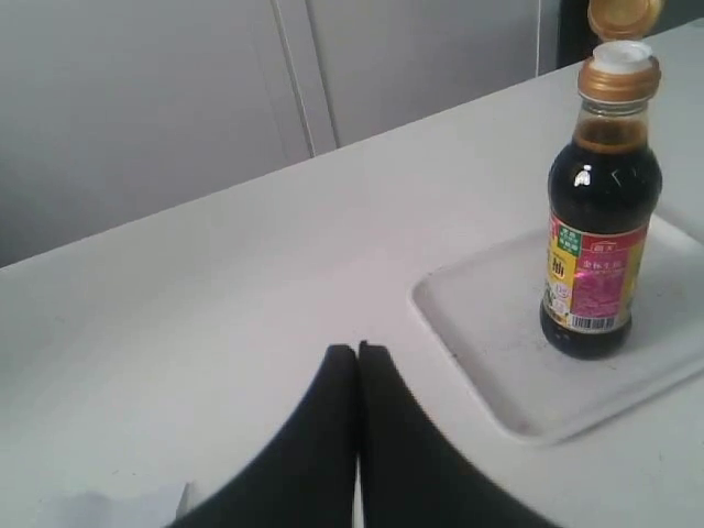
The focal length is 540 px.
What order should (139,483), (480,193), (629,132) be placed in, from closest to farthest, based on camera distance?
(629,132)
(139,483)
(480,193)

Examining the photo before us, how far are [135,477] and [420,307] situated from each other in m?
0.268

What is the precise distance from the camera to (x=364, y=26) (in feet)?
3.552

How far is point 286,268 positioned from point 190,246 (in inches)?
5.57

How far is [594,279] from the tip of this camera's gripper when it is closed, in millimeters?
291

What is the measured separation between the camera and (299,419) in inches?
3.35

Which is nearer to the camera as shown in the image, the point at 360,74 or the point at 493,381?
the point at 493,381

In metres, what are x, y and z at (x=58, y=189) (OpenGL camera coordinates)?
(-0.554, 0.095, -1.038)

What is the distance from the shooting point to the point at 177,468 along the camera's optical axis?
0.414 m

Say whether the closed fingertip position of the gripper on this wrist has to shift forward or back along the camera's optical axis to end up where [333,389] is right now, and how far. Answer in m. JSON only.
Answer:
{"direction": "back", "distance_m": 0.026}

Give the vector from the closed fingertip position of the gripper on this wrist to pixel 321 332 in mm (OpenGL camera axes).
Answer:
(-28, -54, -380)

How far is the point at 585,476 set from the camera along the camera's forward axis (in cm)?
35.2

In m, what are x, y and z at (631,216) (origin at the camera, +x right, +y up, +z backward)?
(0.168, 0.014, -0.327)

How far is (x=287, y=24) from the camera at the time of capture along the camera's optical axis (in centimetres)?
102.8

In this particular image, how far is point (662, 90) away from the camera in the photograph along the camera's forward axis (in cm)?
73.1

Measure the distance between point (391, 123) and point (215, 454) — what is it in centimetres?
94.0

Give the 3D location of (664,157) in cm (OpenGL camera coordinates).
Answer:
(35.0, 9.1, -60.9)

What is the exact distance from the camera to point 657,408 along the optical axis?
0.380 meters

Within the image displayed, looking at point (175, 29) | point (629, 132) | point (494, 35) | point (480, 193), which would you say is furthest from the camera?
point (494, 35)

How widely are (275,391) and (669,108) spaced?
601 mm

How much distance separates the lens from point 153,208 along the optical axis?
3.708 feet

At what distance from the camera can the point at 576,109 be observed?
74.5 cm

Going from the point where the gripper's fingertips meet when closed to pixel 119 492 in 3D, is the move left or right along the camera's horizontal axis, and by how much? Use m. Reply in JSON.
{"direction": "left", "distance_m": 0.173}

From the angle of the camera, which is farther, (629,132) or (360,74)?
(360,74)

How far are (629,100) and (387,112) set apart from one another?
942mm

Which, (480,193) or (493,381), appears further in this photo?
(480,193)

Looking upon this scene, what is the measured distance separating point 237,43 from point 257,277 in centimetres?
60.2
